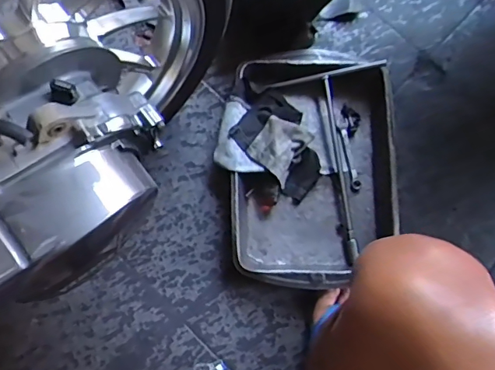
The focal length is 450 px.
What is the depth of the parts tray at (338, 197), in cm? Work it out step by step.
Opposite edges: (310, 49), (309, 289)
Actual size ≈ 38.0 cm
Size in pixels = √((310 - 309)² + (289 - 49)²) = 240 px
Distance from the camera = focal length · actual size / size in pixels = 450 · 38.0 / 240 = 71.2 cm
